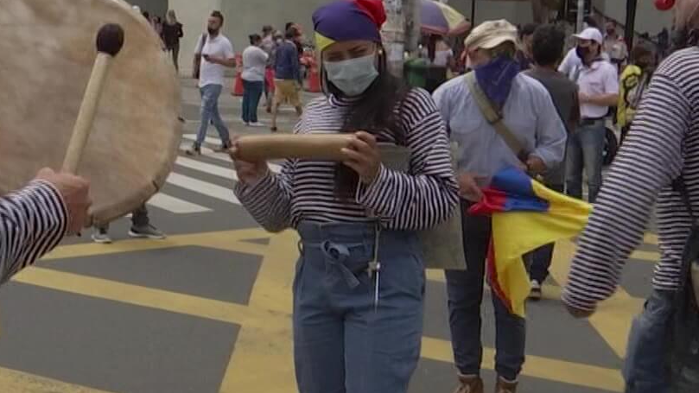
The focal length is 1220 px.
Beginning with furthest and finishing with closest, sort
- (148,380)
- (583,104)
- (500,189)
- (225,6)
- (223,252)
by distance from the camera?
(225,6), (583,104), (223,252), (148,380), (500,189)

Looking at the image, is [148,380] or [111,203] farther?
[148,380]

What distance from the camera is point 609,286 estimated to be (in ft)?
11.1

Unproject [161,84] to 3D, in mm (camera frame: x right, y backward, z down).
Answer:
(-375, -2401, -223)

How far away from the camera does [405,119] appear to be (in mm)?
3817

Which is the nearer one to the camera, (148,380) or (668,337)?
(668,337)

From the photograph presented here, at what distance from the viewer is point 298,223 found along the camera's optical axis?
3.82m

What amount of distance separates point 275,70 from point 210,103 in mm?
5738

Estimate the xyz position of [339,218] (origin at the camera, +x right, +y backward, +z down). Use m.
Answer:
(-0.03, -3.71, 0.07)

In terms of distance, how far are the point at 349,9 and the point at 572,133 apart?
7.03 meters

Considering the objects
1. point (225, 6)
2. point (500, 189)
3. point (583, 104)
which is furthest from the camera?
point (225, 6)

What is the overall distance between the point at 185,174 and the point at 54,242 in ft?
42.2

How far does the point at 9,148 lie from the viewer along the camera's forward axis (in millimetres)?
2154

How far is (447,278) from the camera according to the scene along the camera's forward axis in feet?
19.8

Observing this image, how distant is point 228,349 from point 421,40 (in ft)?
52.0

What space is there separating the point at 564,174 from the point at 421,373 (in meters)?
4.60

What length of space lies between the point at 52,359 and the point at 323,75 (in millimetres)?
3177

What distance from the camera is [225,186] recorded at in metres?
13.7

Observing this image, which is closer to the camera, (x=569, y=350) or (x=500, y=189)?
(x=500, y=189)

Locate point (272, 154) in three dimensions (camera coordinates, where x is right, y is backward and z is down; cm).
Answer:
(-21, -327, -11)

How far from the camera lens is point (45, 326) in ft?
22.8

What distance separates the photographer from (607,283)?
336 centimetres

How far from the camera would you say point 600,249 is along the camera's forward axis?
336 centimetres
